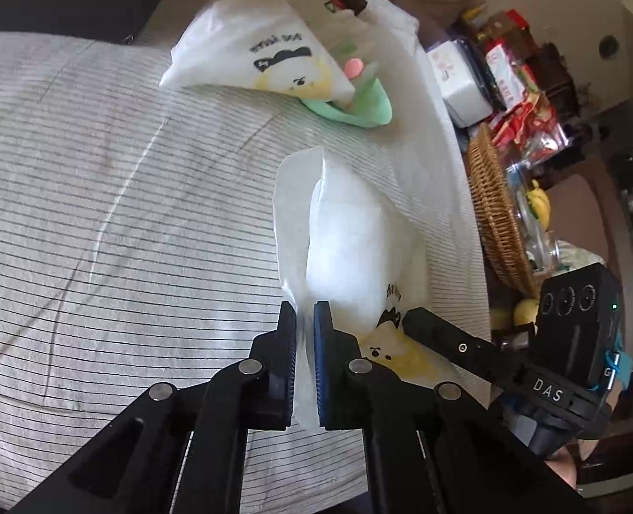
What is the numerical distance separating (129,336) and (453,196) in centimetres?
40.4

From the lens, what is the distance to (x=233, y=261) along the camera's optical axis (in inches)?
5.92

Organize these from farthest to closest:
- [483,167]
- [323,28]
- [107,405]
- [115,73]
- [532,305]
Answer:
[532,305], [483,167], [323,28], [115,73], [107,405]

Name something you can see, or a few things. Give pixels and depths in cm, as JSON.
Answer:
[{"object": "striped table cloth", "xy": [72, 196], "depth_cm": 9.9}]

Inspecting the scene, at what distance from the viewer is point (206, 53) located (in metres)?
0.131

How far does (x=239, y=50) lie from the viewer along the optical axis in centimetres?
14.0

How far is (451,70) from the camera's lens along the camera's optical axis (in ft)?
1.428

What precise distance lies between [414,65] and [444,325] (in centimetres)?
53.5

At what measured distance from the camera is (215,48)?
0.132 m

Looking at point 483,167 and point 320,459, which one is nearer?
point 320,459

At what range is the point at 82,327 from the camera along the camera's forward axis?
0.093 meters

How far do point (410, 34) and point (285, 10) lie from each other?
51.1cm

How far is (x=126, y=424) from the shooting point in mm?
51

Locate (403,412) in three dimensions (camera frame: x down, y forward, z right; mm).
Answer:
(38, 62, 21)

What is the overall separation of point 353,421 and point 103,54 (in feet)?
0.747

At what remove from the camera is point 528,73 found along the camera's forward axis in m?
0.480

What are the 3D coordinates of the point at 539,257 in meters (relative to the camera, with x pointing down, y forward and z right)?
(0.009, 0.388, 0.381)

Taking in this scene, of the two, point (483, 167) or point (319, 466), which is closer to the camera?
point (319, 466)
